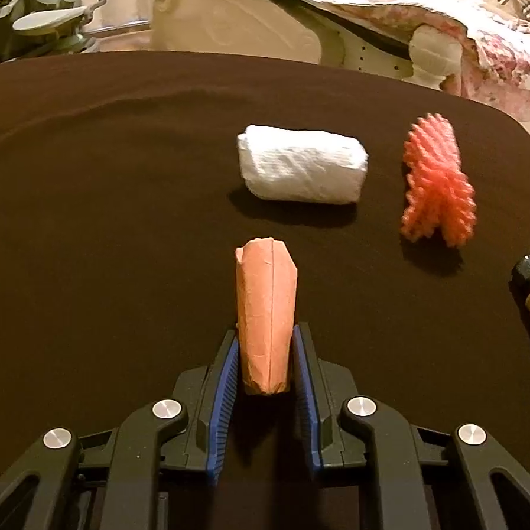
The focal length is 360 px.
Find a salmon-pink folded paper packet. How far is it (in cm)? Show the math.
Position in the image: (267, 314)
Edge pixels: (265, 237), (269, 395)
Apparent size = √((269 - 265)² + (395 - 237)²) = 158 px
Actual size ≈ 4.9 cm
Depth = focal length · actual size / apparent size = 360 · 4.9 / 158 = 11.2 cm
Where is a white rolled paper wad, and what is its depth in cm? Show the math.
Position in the image: (301, 172)
Edge pixels: (238, 160), (366, 172)
Apparent size = √((366 - 238)² + (172 - 160)²) = 129 px
Actual size ≈ 6.6 cm
Depth = focal length · actual size / apparent size = 360 · 6.6 / 129 = 18.4 cm
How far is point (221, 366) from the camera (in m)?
0.095
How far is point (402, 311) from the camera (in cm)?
15.2
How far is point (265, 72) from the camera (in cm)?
31.5
